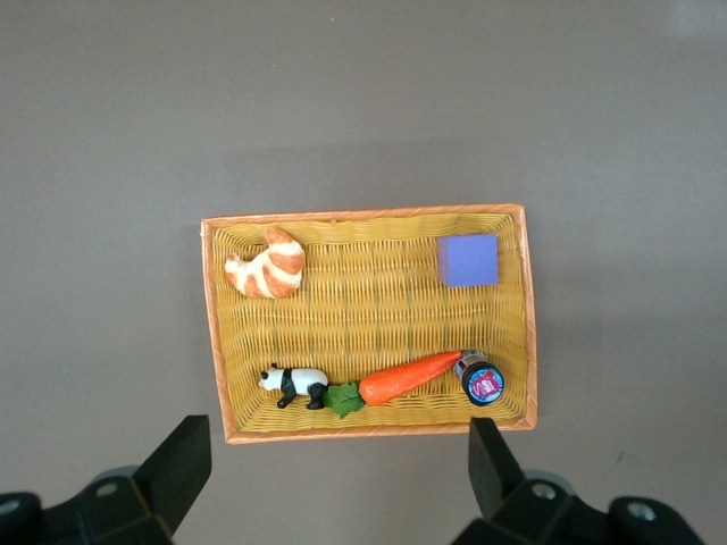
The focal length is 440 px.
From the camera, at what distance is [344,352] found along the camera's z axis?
60.6 centimetres

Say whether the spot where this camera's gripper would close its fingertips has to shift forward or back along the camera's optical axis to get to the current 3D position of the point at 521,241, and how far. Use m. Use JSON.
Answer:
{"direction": "forward", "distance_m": 0.372}

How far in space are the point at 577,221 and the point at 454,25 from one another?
0.311m

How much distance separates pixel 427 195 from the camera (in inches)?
23.46

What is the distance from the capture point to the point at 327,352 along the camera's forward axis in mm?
605

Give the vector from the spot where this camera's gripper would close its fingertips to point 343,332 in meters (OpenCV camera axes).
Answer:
(-0.022, 0.013, 0.440)

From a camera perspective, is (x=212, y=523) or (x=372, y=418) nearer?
(x=372, y=418)

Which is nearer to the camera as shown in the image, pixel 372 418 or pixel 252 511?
pixel 372 418

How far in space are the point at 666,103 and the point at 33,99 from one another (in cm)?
84.8

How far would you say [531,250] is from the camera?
60.2 centimetres

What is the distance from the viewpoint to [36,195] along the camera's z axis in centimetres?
59.2

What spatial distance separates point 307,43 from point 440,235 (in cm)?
31.0

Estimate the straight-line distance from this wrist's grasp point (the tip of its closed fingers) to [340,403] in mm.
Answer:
419

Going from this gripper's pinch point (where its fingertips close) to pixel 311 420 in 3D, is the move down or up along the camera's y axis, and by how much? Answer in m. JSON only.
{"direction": "down", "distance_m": 0.124}

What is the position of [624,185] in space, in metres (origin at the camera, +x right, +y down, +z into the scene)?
(0.351, -0.125, 0.596)

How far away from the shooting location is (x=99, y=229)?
1.955ft

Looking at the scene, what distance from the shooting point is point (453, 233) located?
0.581 meters

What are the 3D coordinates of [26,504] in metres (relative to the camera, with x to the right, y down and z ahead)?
(-0.076, 0.050, 0.097)

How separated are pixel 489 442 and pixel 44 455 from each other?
72.2 centimetres

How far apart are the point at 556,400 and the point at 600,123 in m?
0.386

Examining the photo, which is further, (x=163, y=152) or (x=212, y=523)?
(x=212, y=523)

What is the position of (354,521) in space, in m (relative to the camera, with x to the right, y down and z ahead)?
(-0.017, 0.351, 0.628)

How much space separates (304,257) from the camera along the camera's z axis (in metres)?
0.595

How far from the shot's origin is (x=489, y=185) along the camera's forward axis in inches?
23.43

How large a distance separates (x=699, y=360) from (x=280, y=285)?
1.933 ft
